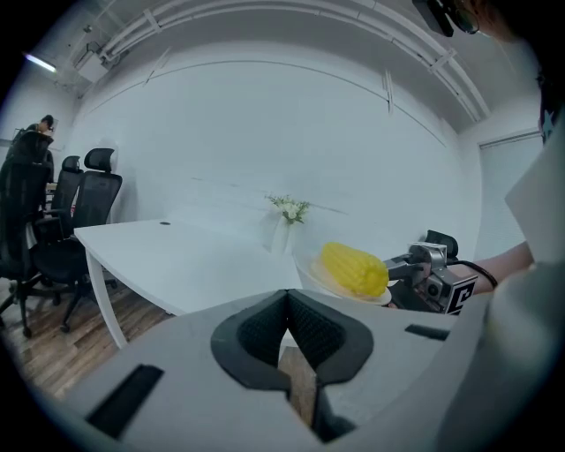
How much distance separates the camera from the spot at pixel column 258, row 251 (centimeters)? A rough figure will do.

around 71 cm

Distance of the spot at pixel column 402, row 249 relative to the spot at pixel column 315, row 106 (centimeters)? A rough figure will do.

around 133 cm

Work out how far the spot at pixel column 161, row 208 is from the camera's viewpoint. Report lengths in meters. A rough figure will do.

around 0.79 m

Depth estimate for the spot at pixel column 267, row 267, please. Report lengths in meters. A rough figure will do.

around 0.55 m

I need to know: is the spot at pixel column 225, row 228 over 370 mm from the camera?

yep

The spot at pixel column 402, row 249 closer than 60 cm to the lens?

nope

